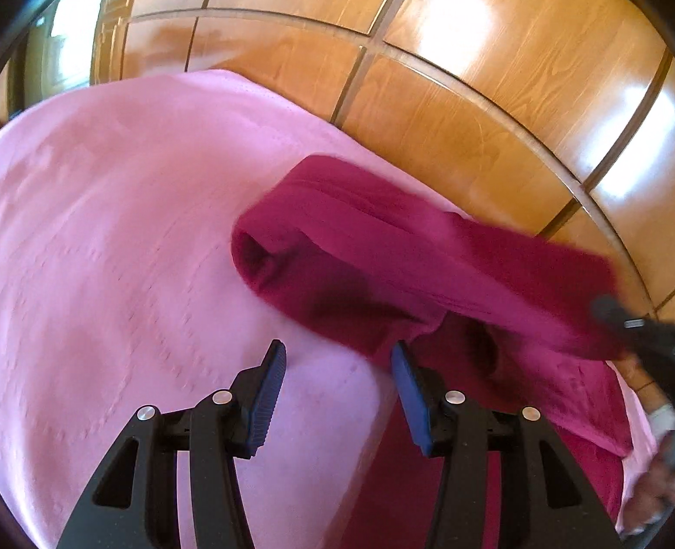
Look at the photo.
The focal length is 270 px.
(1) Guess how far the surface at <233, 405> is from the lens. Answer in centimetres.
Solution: about 7 centimetres
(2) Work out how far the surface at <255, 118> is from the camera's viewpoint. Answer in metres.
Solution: about 0.28 metres
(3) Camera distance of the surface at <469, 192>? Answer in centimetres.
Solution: about 36 centimetres
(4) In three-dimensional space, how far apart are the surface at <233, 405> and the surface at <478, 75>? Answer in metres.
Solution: about 0.41 metres
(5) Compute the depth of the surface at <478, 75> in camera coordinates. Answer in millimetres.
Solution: about 244 millimetres
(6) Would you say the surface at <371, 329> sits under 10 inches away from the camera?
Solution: yes
